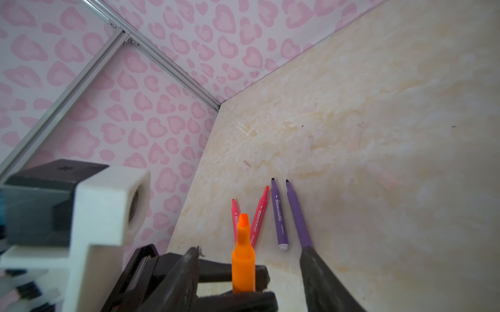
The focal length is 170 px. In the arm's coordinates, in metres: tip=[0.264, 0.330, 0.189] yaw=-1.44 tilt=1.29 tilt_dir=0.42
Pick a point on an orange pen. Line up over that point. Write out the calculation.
Orange pen: pixel (243, 254)
Going straight down, the gripper lands at: (362, 284)
Gap right in the picture ≈ -0.010 m
Gap up in the picture ≈ 0.004 m
Picture right, in the arm's axes = (cos(yaw), sin(yaw)) = (cos(-1.44), sin(-1.44)) = (0.130, -0.991)
Picture up, in the arm's axes = (-sin(yaw), cos(yaw)) = (0.991, 0.130)
Move = gap right · picture right + gap up · picture up = -0.010 · (0.130, -0.991) + 0.004 · (0.991, 0.130) = (0.003, 0.010) m
Goal = tip + move = (0.264, 0.330) + (0.003, 0.010) = (0.267, 0.340) m
Distance to move = √(0.003² + 0.010²) = 0.010 m
Lined up to begin with (within 0.02 m)? 0.010 < 0.02, so yes
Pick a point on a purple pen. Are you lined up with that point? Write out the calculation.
Purple pen: pixel (275, 192)
Going straight down, the gripper lands at: (362, 284)
Gap right in the picture ≈ -0.092 m
Gap up in the picture ≈ 0.140 m
Picture right, in the arm's axes = (cos(yaw), sin(yaw)) = (cos(-1.44), sin(-1.44)) = (0.130, -0.991)
Picture up, in the arm's axes = (-sin(yaw), cos(yaw)) = (0.991, 0.130)
Move = gap right · picture right + gap up · picture up = -0.092 · (0.130, -0.991) + 0.140 · (0.991, 0.130) = (0.127, 0.109) m
Goal = tip + move = (0.264, 0.330) + (0.127, 0.109) = (0.391, 0.439) m
Distance to move = √(0.127² + 0.109²) = 0.167 m
Lined up (within 0.02 m)? 0.167 ≥ 0.02, so no
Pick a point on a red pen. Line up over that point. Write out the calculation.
Red pen: pixel (262, 203)
Going straight down, the gripper lands at: (362, 284)
Gap right in the picture ≈ -0.123 m
Gap up in the picture ≈ 0.131 m
Picture right, in the arm's axes = (cos(yaw), sin(yaw)) = (cos(-1.44), sin(-1.44)) = (0.130, -0.991)
Picture up, in the arm's axes = (-sin(yaw), cos(yaw)) = (0.991, 0.130)
Move = gap right · picture right + gap up · picture up = -0.123 · (0.130, -0.991) + 0.131 · (0.991, 0.130) = (0.114, 0.139) m
Goal = tip + move = (0.264, 0.330) + (0.114, 0.139) = (0.378, 0.469) m
Distance to move = √(0.114² + 0.139²) = 0.180 m
Lined up to begin with (within 0.02 m)? 0.180 ≥ 0.02, so no
